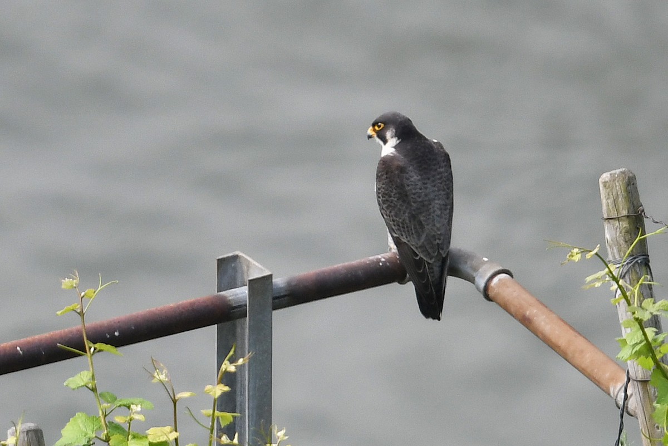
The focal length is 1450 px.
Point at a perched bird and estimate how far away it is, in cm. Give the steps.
Location: (414, 204)
Edges: (394, 111), (438, 319)
Apparent span = √((438 − 394)² + (319 − 111)²) = 213 px
True span ≈ 44.4 cm
Depth = focal length × true span / apparent span = 1450 × 44.4 / 213 = 302.3 cm
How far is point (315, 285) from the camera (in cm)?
225.1
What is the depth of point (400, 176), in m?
3.051
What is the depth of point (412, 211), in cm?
299.4
